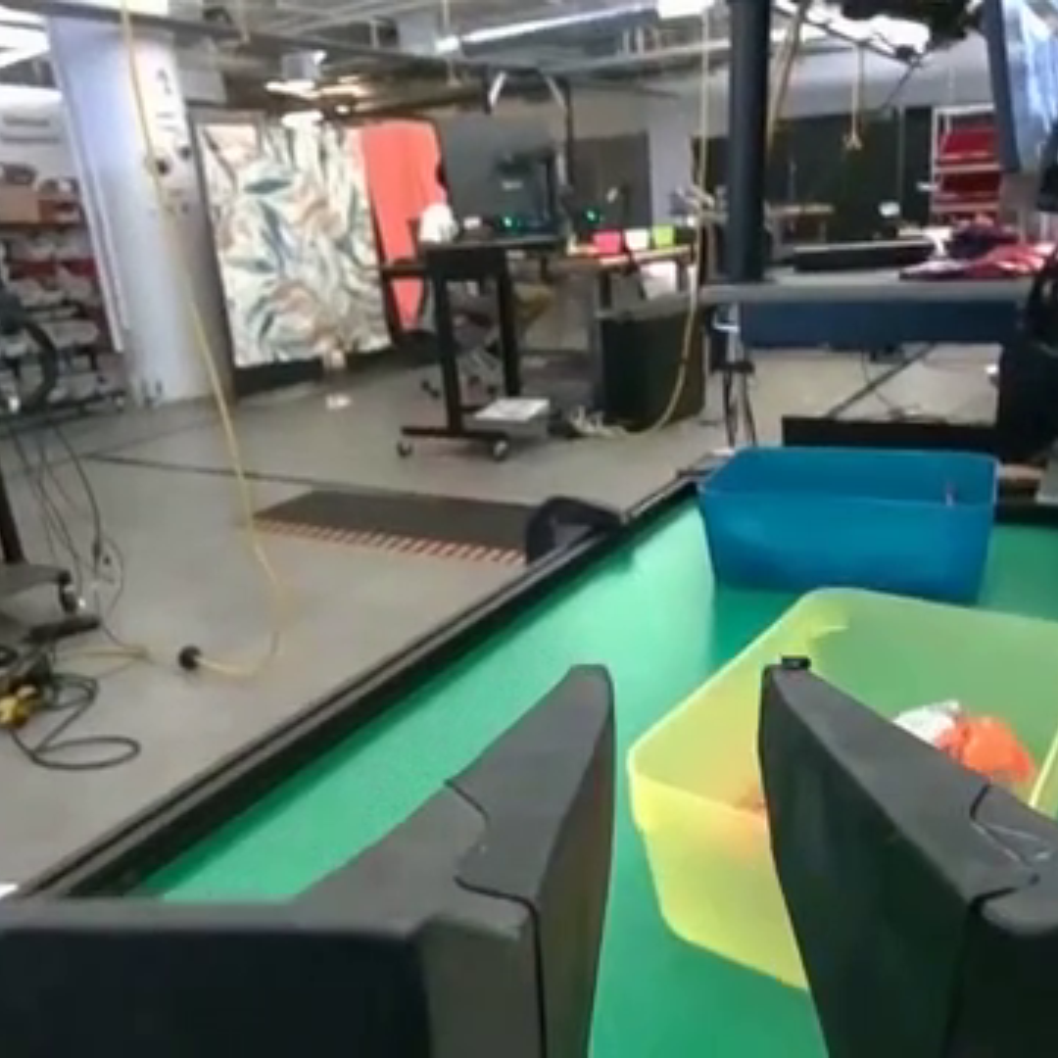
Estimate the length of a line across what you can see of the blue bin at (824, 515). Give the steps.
Real span ≈ 17.4 cm
Edges: (702, 514), (990, 529)
Apparent span = sqrt((990 - 702)^2 + (529 - 514)^2) = 288 px
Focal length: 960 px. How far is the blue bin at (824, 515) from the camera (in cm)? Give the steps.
Distance from the camera = focal length * real span / apparent span = 960 * 17.4 / 288 = 58.0 cm
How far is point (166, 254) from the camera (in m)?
5.117
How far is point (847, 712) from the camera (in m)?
0.091
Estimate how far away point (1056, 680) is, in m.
0.399
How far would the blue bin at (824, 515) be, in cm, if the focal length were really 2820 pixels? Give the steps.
Distance from the camera = focal length * real span / apparent span = 2820 * 17.4 / 288 = 170.4 cm
